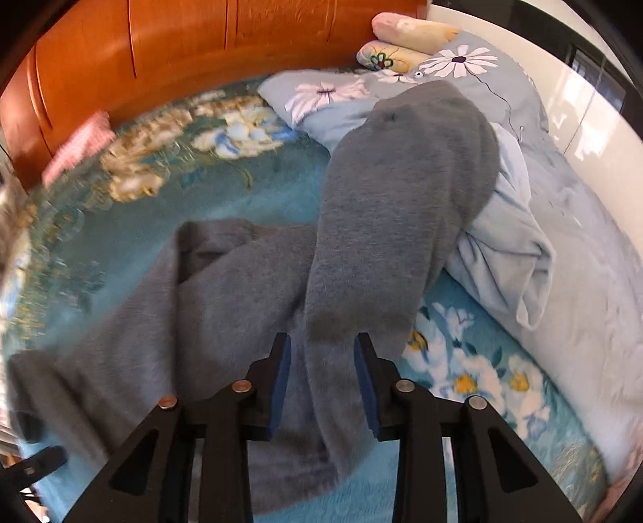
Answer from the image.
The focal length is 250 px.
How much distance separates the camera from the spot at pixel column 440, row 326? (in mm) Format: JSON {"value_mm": 210}
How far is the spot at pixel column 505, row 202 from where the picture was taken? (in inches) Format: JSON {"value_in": 7.1}
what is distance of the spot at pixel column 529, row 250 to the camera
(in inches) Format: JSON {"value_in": 6.6}
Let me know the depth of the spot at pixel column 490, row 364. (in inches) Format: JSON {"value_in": 7.4}
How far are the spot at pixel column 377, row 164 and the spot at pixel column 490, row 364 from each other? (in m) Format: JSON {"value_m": 0.211}
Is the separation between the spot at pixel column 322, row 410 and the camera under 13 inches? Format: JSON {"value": true}
